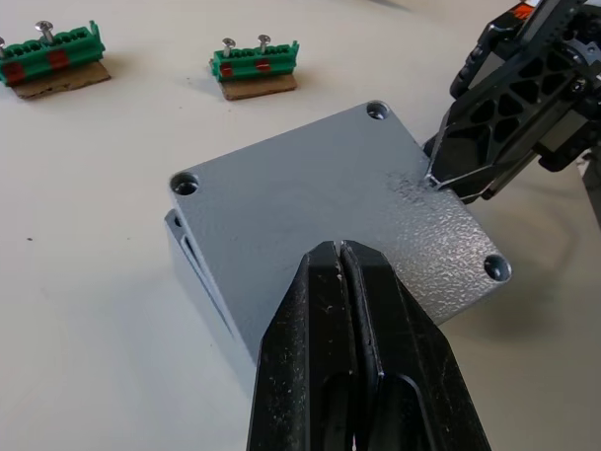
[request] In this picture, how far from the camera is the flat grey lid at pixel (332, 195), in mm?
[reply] 119 millimeters
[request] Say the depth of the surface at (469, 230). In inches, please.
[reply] 4.6 inches
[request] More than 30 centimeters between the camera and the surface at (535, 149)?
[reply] no
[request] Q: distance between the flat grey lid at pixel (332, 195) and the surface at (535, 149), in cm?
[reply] 9.3 centimeters
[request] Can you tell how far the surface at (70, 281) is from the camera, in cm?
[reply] 14.2 centimeters
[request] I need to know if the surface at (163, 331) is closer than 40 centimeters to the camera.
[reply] yes
